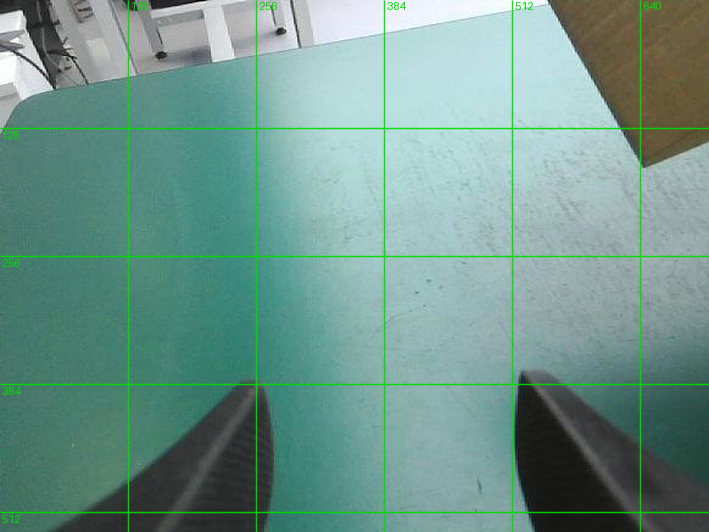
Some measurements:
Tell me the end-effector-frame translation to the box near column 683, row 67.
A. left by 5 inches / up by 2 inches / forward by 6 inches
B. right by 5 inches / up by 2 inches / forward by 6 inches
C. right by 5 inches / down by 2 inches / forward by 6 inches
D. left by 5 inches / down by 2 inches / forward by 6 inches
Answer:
B.
